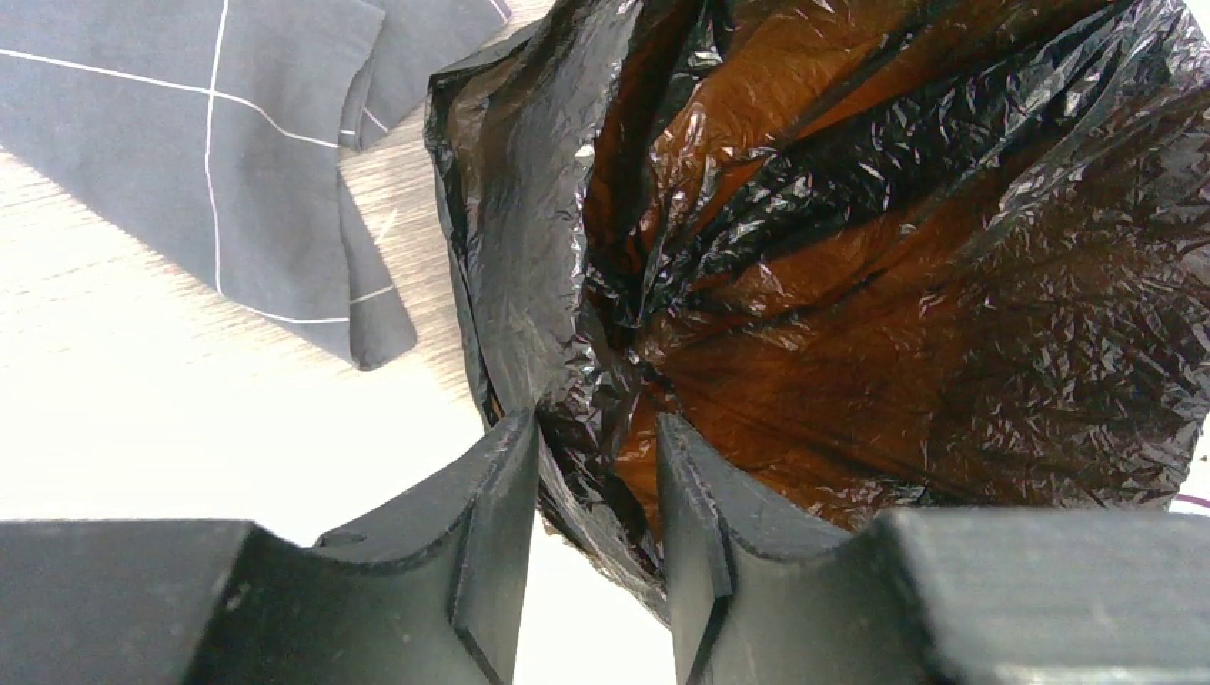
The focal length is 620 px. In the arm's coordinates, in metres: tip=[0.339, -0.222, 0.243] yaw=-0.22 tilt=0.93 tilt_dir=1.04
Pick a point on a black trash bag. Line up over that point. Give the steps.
Black trash bag: at (825, 220)
Spot straight below the gripper: (594, 420)
Gap right in the picture ≈ 0.156 m
Gap up in the picture ≈ 0.077 m
Picture right, in the arm's axes = (cos(yaw), sin(yaw)) = (cos(-0.22), sin(-0.22)) = (0.976, -0.218)
Picture up, in the arm's axes = (-sin(yaw), cos(yaw)) = (0.218, 0.976)
Move = gap right × picture right + gap up × picture up = 0.156 × (0.976, -0.218) + 0.077 × (0.218, 0.976) = (0.169, 0.041) m
Goal = tip + move = (0.339, -0.222) + (0.169, 0.041) = (0.508, -0.181) m
Length of the move = √(0.169² + 0.041²) = 0.174 m
Lined up already (within 0.02 m)? 0.174 ≥ 0.02, so no
